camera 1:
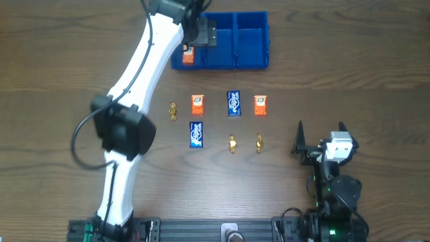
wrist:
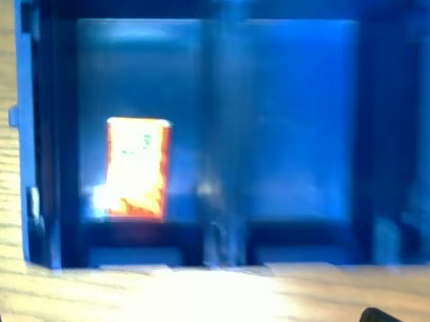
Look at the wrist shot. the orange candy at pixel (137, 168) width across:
35 millimetres
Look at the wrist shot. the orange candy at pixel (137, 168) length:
58 millimetres
